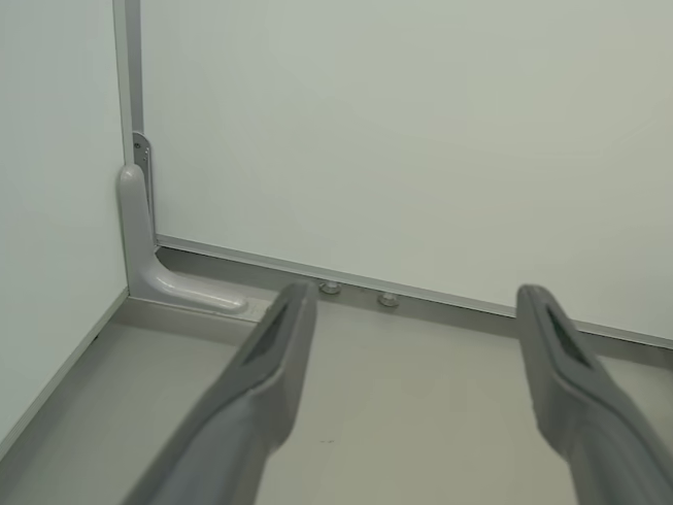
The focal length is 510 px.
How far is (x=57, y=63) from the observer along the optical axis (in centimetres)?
46.6

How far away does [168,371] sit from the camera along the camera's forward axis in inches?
23.37

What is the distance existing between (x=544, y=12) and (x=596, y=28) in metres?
0.064

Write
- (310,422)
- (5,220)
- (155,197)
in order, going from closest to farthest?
(5,220), (310,422), (155,197)

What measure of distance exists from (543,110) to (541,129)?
2.4cm

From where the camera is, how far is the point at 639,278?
73.6 centimetres

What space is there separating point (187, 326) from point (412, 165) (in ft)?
1.181

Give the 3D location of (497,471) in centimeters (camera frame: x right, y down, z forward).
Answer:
(18.7, 25.5, 55.2)

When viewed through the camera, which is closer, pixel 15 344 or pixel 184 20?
pixel 15 344

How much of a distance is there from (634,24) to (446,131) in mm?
244

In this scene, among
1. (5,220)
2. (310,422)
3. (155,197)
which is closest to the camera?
(5,220)

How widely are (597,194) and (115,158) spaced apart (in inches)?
23.77

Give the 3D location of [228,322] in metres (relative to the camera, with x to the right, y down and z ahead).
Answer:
(-0.138, 0.091, 0.676)

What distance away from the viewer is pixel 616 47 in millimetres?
582

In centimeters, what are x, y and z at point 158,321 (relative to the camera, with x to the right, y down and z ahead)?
(-22.2, 8.8, 66.6)

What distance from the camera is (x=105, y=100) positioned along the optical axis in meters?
0.550

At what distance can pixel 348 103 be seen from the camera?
65.5 cm

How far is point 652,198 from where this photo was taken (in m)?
0.672

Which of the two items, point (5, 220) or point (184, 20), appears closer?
point (5, 220)

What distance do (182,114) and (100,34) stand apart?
0.543ft

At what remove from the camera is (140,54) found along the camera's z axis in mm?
642

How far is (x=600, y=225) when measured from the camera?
2.310ft
